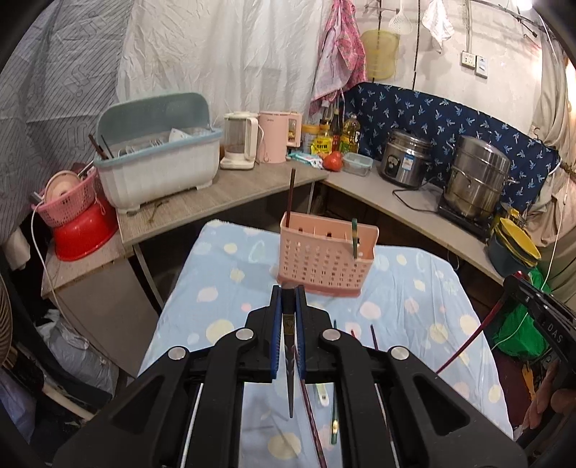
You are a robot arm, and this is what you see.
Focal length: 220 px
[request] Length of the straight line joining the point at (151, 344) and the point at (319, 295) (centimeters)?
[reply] Approximately 35.4 cm
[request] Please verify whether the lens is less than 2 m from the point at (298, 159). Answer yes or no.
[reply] Yes
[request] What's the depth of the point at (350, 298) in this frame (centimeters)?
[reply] Approximately 45.1 cm
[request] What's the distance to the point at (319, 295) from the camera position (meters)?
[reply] Approximately 0.456 m
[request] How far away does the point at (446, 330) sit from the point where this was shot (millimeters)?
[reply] Approximately 365 mm
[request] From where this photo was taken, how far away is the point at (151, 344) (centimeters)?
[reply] Approximately 30.9 cm
